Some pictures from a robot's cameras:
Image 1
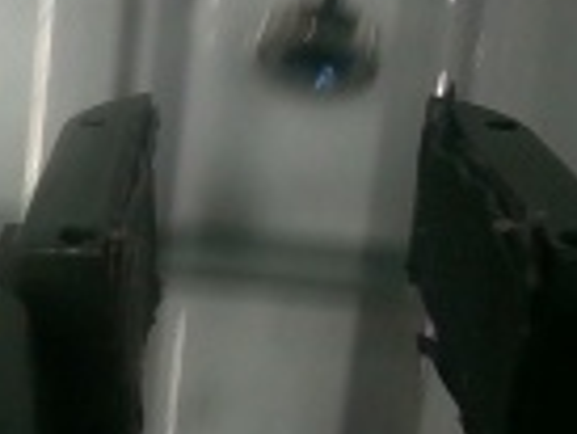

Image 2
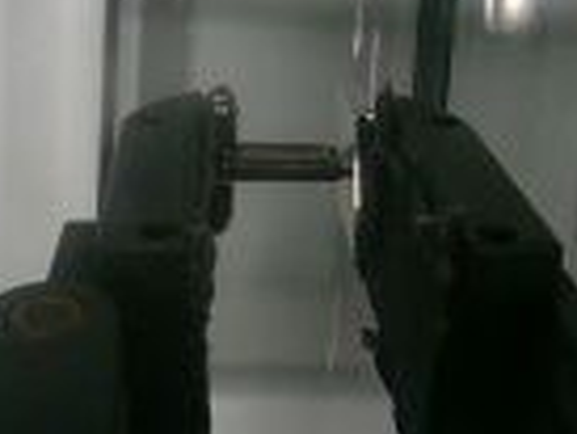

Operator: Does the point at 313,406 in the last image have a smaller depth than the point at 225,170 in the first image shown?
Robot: No.
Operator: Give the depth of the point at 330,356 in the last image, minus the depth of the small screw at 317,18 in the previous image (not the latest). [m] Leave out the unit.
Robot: 0.060
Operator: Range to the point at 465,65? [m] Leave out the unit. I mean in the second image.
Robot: 0.197
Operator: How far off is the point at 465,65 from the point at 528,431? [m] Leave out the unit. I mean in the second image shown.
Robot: 0.126
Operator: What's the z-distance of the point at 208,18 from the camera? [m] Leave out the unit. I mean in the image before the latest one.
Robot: 0.144
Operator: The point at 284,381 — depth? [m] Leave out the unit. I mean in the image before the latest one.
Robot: 0.161
